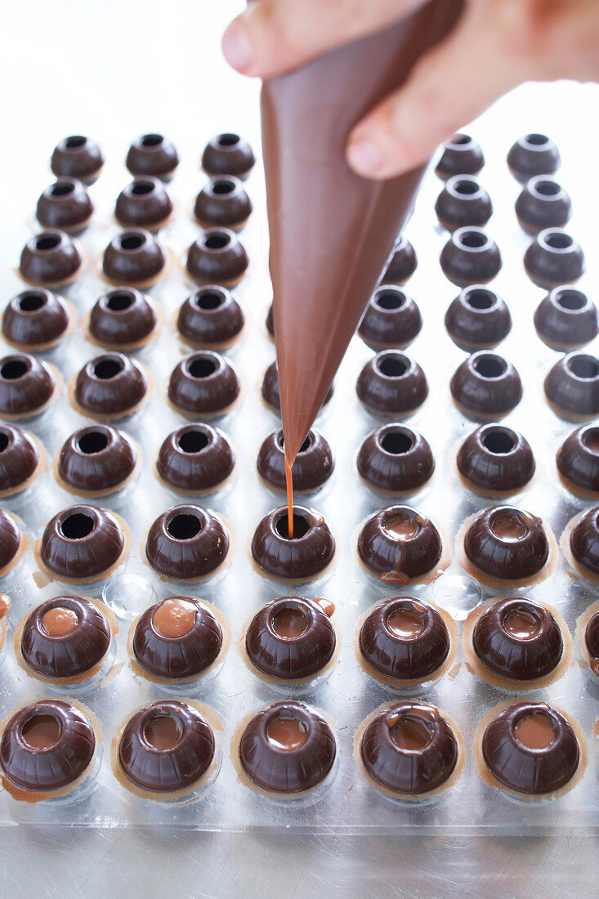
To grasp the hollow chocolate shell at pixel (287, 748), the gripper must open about 2.6 cm.
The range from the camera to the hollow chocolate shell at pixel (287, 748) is 36.0 cm.
